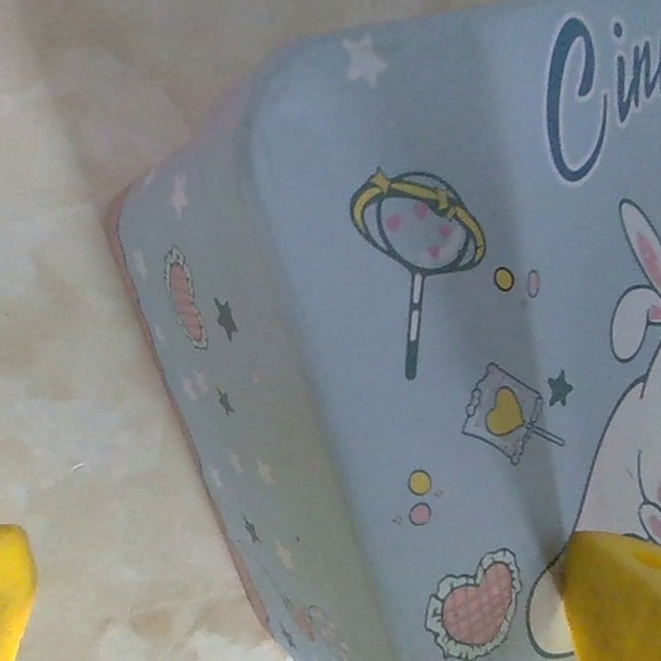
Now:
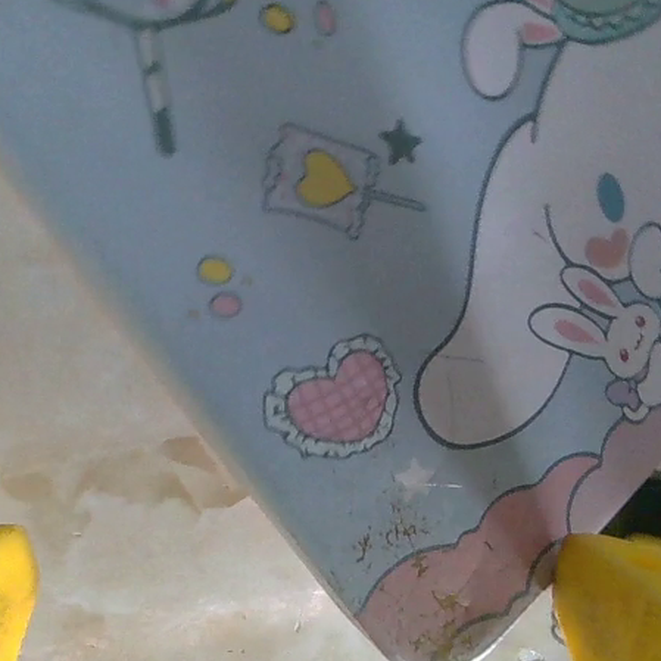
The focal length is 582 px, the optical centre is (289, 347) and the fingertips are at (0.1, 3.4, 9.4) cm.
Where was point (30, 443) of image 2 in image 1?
[160, 582]
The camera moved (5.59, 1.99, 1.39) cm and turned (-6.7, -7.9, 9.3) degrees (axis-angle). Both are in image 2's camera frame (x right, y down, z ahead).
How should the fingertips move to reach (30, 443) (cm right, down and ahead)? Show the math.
Same point in image 1: (160, 582)
Lens distortion: small
With the camera's turn undone = (160, 582) rotated by (6.7, 7.9, -9.3) degrees = (277, 513)
Parallax in x = 277 - 30 = 247 px
Pixels from centre = 277 - 289 = -12 px
Depth = (focal length * move right - pixels from centre * move ahead) / parallax = (582 * 5.59 - (-12) * 1.39) / 247 = (3253.38 - (-16.68)) / 247 = 3270.06 / 247 = 13.2 cm
Right of the camera = (x - centre x) * depth / focal length = (30 - 289) * 13.2 / 582 = -5.9 cm
Down from the camera = (y - centre y) * depth / focal length = (443 - 347) * 13.2 / 582 = 2.2 cm
From the fingertips = (right, down, depth) - fingertips = (-5.9, 2.2, 13.2) - (0.1, 3.4, 9.4) = (-6.0, -1.2, 3.8) cm
Would the fingertips close on that exact spot? no
